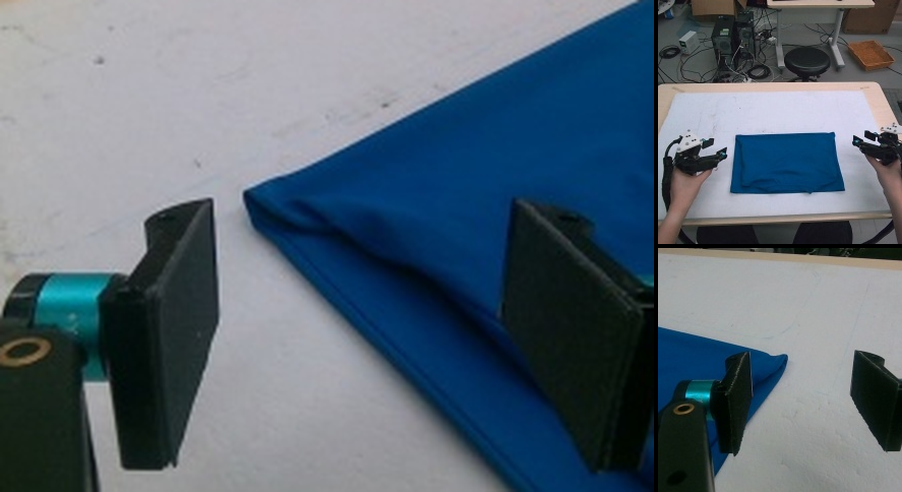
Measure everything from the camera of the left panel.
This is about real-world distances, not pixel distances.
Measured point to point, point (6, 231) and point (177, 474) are 120 mm apart.
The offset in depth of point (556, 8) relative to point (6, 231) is 149 mm.
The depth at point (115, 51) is 304 mm.
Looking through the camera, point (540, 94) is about 282 mm away.
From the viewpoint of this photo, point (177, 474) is 158 mm away.
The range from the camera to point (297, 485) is 159 mm.
